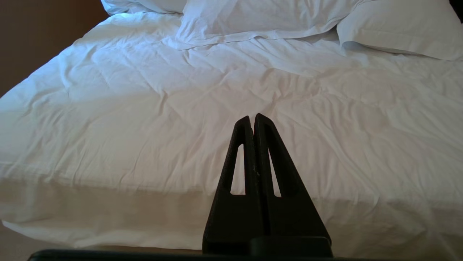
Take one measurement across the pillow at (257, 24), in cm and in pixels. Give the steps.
Real size ≈ 62.1 cm
Edges: (181, 24), (335, 24)
Size in the image = 335 - 181 = 154 px
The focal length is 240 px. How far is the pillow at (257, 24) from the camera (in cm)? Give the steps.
Depth = focal length * real size / size in the image = 240 * 62.1 / 154 = 96.8 cm
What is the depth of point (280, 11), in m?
0.916
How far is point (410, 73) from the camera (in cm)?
74.5
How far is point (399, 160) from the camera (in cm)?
49.8
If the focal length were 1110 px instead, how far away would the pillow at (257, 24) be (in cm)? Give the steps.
Depth = focal length * real size / size in the image = 1110 * 62.1 / 154 = 447.6 cm
